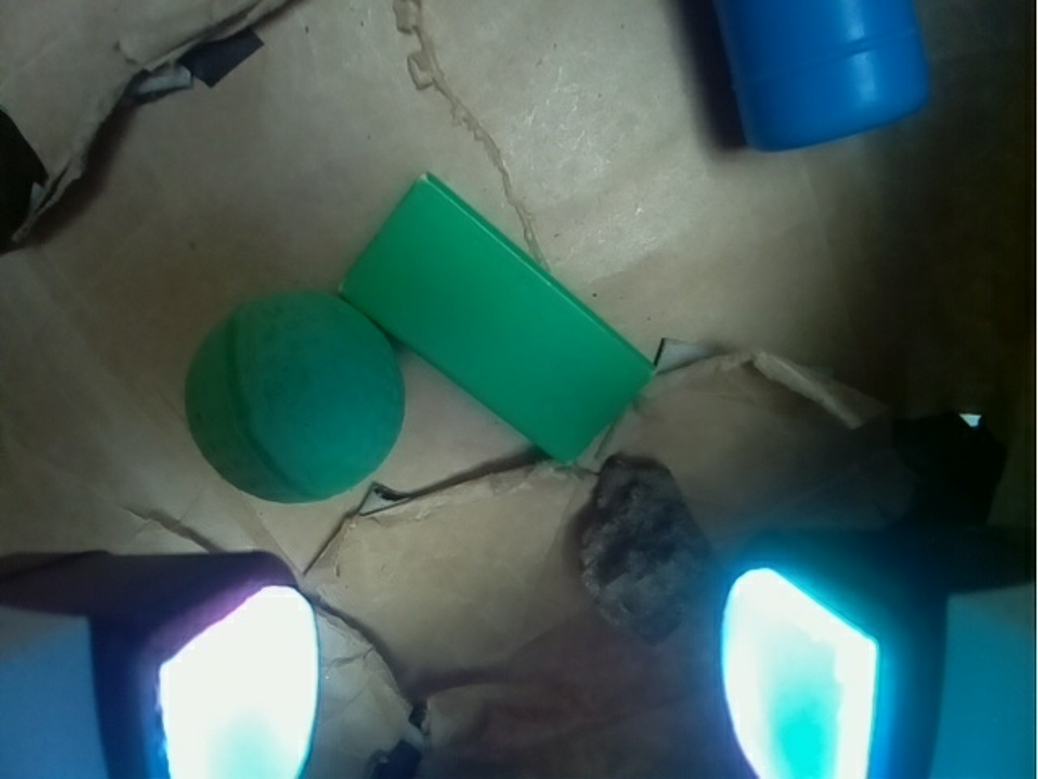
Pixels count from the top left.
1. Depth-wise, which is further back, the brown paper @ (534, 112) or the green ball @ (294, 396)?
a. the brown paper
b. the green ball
a
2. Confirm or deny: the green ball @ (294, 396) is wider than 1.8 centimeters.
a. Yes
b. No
a
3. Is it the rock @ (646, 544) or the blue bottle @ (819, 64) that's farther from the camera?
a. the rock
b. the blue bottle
a
